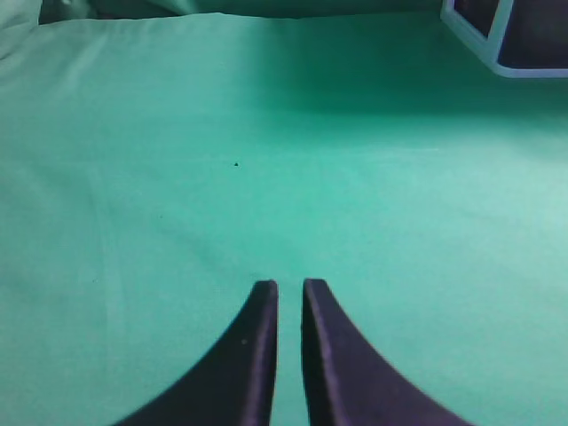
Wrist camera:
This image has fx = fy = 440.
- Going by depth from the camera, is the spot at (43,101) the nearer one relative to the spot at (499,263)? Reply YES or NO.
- NO
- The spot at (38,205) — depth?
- 0.340 m
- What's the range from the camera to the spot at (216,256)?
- 0.298 m
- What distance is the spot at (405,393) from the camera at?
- 0.069 m
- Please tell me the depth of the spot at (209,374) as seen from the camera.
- 0.074 m
